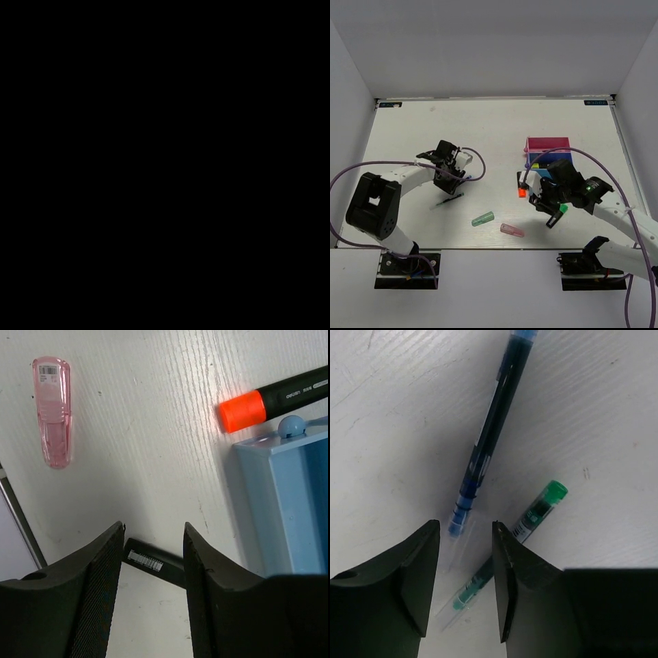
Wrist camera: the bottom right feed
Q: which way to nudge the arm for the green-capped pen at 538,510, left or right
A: right
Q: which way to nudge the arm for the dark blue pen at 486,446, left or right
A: right
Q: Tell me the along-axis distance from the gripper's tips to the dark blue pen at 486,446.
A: 1.8 centimeters
